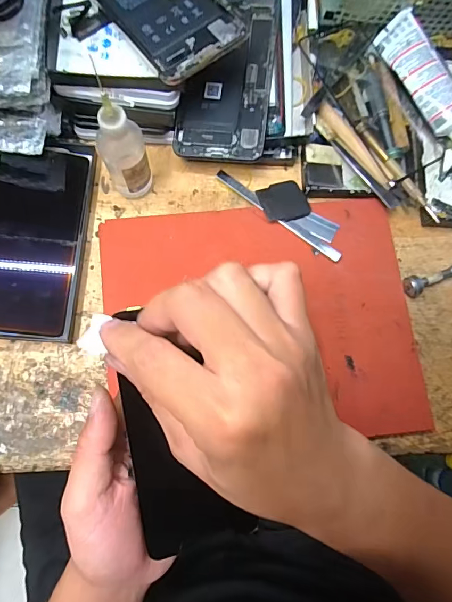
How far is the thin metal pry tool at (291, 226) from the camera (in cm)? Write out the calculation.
Edges: (217, 173), (341, 254)
Physical size across the line of sight ≈ 12.9 cm
Apparent size = √((341 - 217)² + (254 - 173)²) = 148 px
Focal length ≈ 410 px
Depth = focal length · physical size / apparent size = 410 · 12.9 / 148 = 35.7 cm
